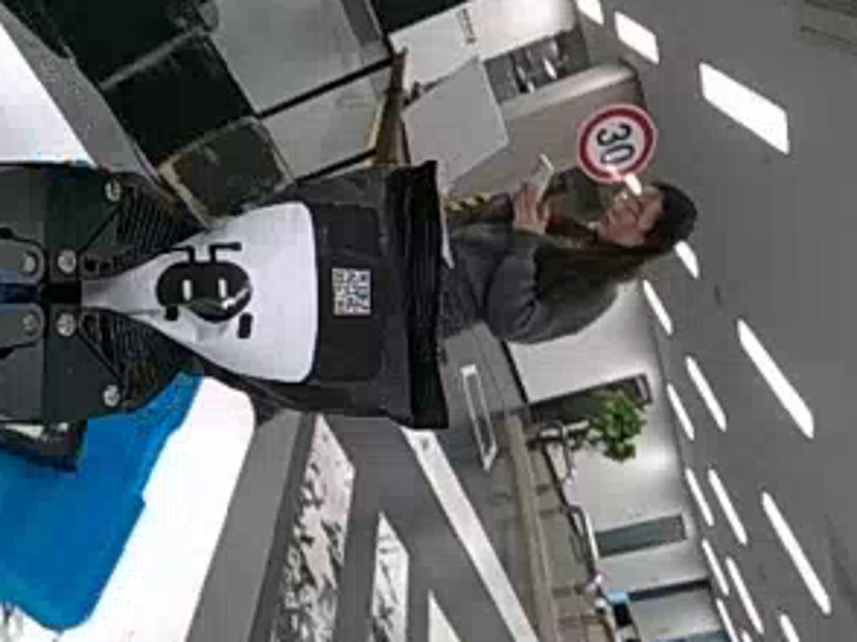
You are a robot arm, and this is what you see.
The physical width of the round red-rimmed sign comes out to 0.42 m.
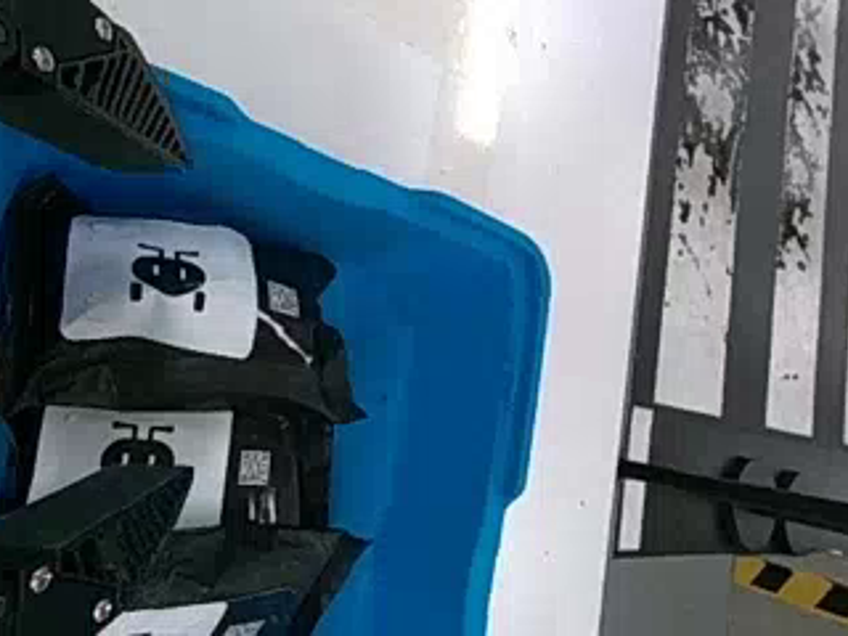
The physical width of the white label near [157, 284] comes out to 0.06 m.
